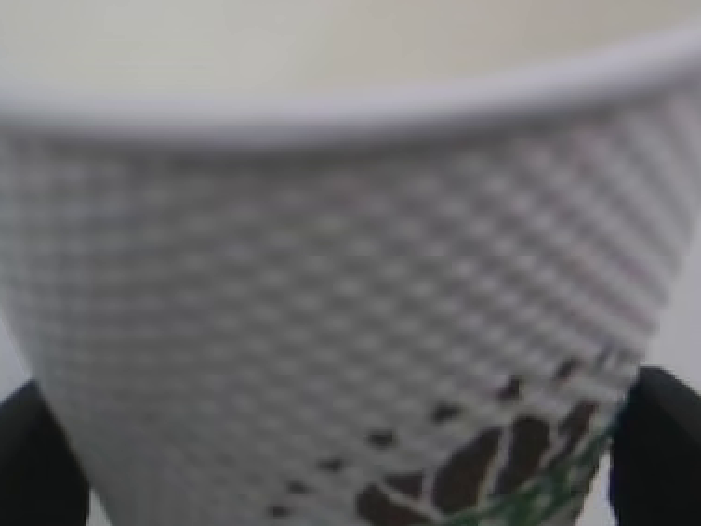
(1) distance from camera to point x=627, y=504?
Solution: 10.7 cm.
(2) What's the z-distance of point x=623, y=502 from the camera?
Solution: 10.8 cm.
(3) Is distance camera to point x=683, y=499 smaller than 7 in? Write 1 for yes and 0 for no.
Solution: 1
